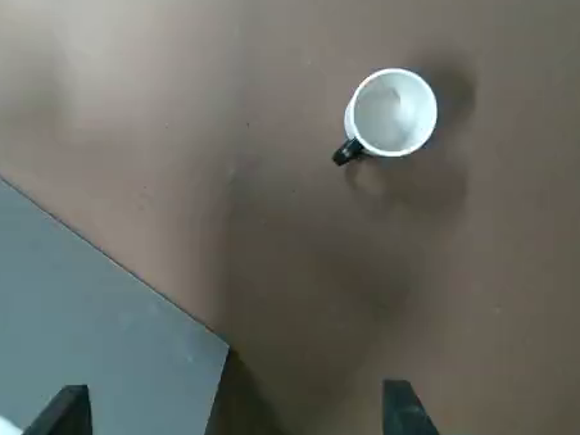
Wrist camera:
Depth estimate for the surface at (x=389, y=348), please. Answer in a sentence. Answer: The surface at (x=389, y=348) sits 644mm from the camera.
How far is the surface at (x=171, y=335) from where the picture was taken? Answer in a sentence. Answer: Looking through the camera, the surface at (x=171, y=335) is about 536mm away.
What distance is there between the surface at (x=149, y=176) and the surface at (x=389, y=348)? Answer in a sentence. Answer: The actual distance between the surface at (x=149, y=176) and the surface at (x=389, y=348) is close to 377mm.
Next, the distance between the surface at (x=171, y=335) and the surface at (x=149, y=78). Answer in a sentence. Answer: The 3D distance between the surface at (x=171, y=335) and the surface at (x=149, y=78) comes to 316mm.
